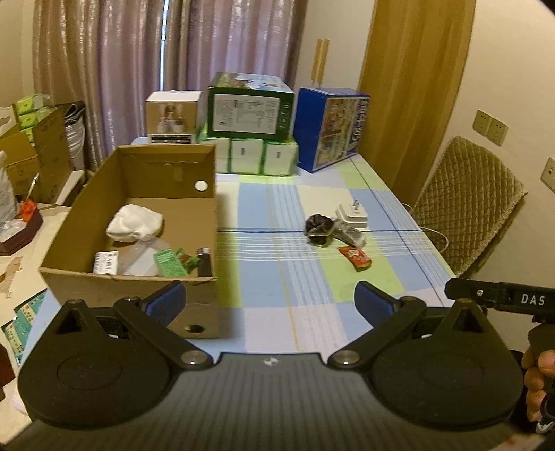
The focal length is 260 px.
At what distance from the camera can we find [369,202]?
653 millimetres

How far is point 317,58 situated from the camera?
1.043 meters

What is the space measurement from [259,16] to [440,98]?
112.2cm

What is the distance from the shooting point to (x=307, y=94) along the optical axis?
619mm

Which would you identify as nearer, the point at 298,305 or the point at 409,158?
the point at 298,305

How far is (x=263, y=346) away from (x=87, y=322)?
0.294m

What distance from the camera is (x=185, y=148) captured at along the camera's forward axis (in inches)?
18.95

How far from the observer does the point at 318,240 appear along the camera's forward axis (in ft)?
1.646

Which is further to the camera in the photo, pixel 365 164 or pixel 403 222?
pixel 365 164

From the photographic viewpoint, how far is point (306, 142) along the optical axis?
0.689m

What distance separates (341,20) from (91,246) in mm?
1149

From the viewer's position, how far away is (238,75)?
0.685m

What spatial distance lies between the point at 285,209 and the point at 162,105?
39.5 cm

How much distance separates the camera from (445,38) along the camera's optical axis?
25.72 inches

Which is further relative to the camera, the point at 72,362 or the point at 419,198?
the point at 419,198

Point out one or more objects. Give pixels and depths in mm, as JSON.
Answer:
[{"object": "open box", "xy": [146, 278], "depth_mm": 226}, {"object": "checked table", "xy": [278, 288], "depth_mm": 406}, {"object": "white cloth", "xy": [135, 224], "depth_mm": 415}]

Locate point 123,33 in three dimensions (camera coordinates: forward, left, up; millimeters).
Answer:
(1065, 887, 1124)

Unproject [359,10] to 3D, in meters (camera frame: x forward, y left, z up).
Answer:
(0.674, -0.323, 0.767)
